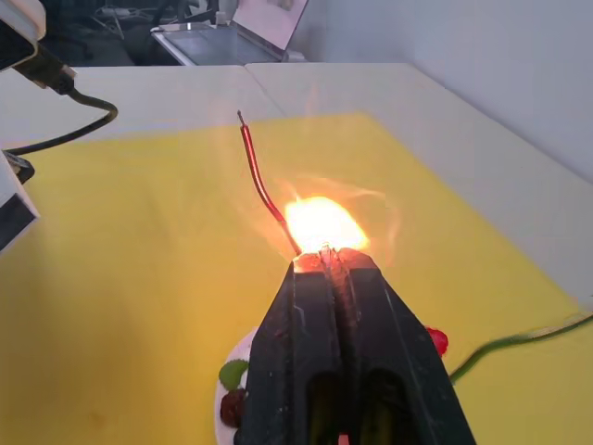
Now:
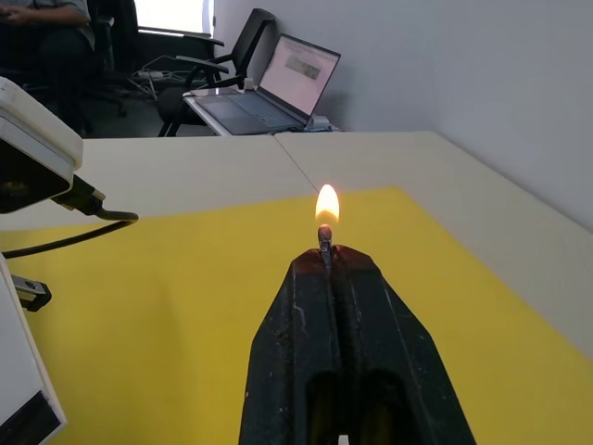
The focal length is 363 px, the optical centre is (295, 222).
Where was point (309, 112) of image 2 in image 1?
[284, 47]
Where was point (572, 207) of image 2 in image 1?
[532, 132]
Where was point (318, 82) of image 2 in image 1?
[292, 14]
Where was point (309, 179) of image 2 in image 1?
[278, 105]
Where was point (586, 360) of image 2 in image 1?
[522, 254]
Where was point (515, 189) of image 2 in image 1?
[481, 117]
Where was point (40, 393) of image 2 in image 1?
moved
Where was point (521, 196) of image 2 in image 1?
[485, 122]
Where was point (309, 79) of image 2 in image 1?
[283, 11]
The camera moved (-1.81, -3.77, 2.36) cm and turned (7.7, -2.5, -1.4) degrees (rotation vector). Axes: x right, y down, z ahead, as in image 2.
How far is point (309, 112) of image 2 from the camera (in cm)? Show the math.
In image 1: (284, 47)
Lens distortion: small
Without the rotation = (284, 47) rotated by (-7.7, 2.5, 1.4) degrees = (304, 104)
Shift in y = 104 - 112 = -8 px, too small to triangulate
Depth by eye ≈ 107.5 cm
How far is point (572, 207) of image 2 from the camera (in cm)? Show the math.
In image 1: (532, 132)
Lens distortion: small
Without the rotation = (532, 132) rotated by (-7.7, 2.5, 1.4) degrees = (551, 187)
Shift in x = 551 - 572 = -21 px
Pixels from centre = 551 - 295 = 256 px
Depth = (focal length × move right - pixels from centre × move ahead) / shift = (363 × (-1.81) - 256 × 2.36) / (-21) = (-657.03 - 604.16) / (-21) = -1261.19 / (-21) = 60.1 cm
